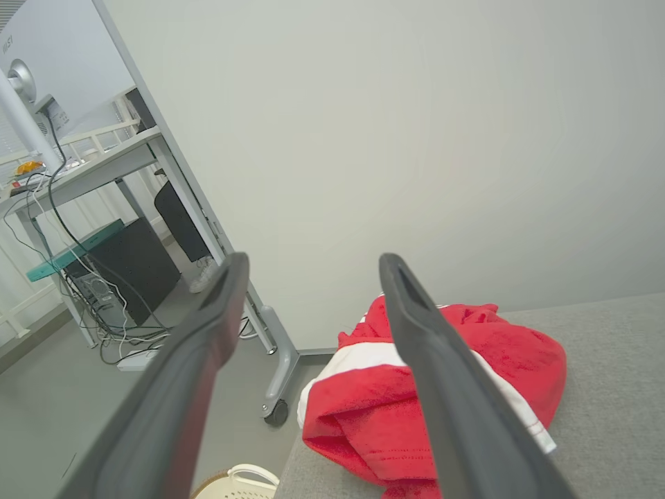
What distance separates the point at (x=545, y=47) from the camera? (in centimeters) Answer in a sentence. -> The estimated depth of the point at (x=545, y=47) from the camera is 48.4 centimeters.
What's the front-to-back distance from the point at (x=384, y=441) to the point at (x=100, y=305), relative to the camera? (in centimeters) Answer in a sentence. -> How much farther the point at (x=100, y=305) is than the point at (x=384, y=441) from the camera: 129.8 centimeters.
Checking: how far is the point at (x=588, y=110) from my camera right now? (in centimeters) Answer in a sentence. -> In camera coordinates, the point at (x=588, y=110) has a depth of 50.9 centimeters.
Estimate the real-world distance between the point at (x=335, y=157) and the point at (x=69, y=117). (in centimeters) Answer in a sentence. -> The real-world distance between the point at (x=335, y=157) and the point at (x=69, y=117) is approximately 80.7 centimeters.
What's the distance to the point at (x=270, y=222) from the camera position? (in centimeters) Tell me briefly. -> The camera depth at the point at (x=270, y=222) is 79.8 centimeters.
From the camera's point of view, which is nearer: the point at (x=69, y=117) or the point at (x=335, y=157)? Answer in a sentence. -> Looking at the point at (x=69, y=117) and the point at (x=335, y=157), the camera sits closer to the point at (x=335, y=157).
